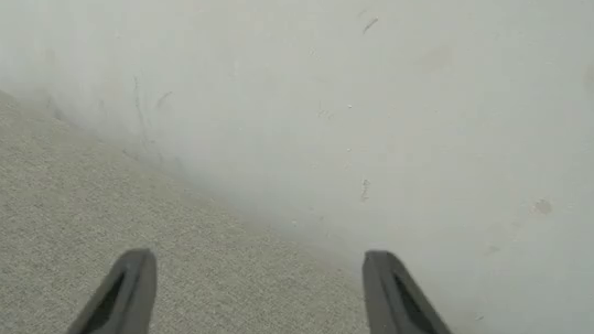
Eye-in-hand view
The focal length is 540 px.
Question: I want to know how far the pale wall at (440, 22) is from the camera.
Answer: Approx. 36.1 cm.

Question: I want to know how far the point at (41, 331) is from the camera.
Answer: Approx. 24.6 cm.

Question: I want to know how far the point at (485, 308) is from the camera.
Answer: Approx. 42.2 cm.

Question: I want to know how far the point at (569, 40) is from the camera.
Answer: Approx. 32.4 cm.

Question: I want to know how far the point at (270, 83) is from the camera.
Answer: Approx. 45.5 cm.

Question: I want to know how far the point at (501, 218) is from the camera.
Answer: Approx. 38.8 cm.

